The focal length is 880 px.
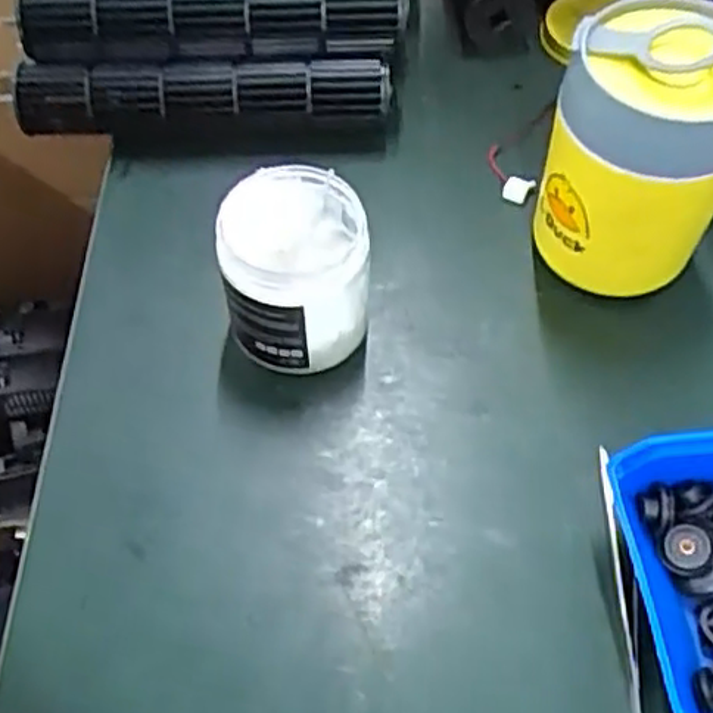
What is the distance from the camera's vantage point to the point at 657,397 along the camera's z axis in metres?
0.464

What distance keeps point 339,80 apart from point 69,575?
33.4 centimetres

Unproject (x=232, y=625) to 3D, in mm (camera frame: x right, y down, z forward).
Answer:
(-57, 123, 396)

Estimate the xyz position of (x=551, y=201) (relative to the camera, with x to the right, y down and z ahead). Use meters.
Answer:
(0.104, -0.083, 0.472)

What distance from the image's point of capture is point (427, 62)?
2.114 feet

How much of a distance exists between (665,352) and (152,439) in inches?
11.03

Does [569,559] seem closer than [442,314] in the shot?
Yes

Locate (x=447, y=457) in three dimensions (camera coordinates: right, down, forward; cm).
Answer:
(4.6, 5.1, 44.7)

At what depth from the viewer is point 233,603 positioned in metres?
0.403

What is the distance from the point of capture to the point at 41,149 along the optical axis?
0.974 m

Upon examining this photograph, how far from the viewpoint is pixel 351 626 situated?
15.59 inches

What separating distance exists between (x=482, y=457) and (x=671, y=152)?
0.170 m

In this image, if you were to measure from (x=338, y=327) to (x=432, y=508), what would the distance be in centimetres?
10.3

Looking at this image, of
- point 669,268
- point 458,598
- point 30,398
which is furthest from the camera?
point 30,398

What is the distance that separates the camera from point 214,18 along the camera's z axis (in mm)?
527

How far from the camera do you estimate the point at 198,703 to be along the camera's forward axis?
0.373 meters

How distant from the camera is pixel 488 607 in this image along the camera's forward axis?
0.402 m

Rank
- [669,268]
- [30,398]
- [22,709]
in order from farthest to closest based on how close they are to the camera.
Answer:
[30,398] → [669,268] → [22,709]

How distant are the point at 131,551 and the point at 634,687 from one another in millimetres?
236

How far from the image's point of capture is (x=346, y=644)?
1.287 ft

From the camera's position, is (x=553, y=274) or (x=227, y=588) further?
(x=553, y=274)

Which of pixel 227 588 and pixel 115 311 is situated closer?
pixel 227 588

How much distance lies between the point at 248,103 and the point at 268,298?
192 millimetres
